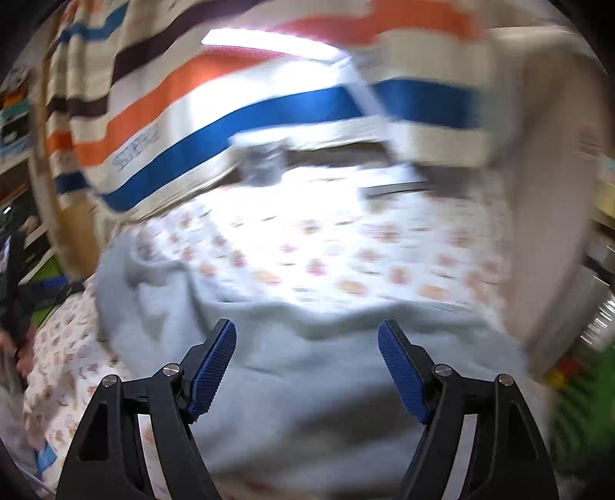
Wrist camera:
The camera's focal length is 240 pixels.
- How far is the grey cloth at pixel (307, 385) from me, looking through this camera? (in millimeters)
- Approx. 236 mm.
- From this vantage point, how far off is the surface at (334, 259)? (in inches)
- Approx. 15.4 in.
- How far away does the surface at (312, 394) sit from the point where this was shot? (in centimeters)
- Approx. 22.7 cm.
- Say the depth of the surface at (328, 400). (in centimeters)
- Approx. 21.9 cm.
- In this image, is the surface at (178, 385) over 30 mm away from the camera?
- Yes.
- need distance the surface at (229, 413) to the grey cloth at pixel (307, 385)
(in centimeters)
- Approx. 9.5 cm.
